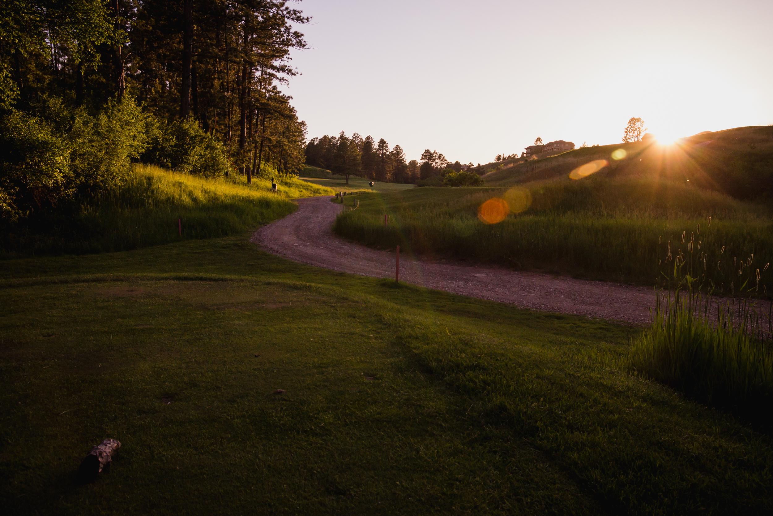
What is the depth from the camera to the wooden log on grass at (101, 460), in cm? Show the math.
Edge pixels: (115, 439), (81, 480)
Physical size across the view ≈ 35.3 cm
Size in the image = √((115 - 81)² + (480 - 439)²) = 53 px
Focal length ≈ 390 px
Depth = focal length × physical size / size in the image = 390 × 35.3 / 53 = 259.8 cm
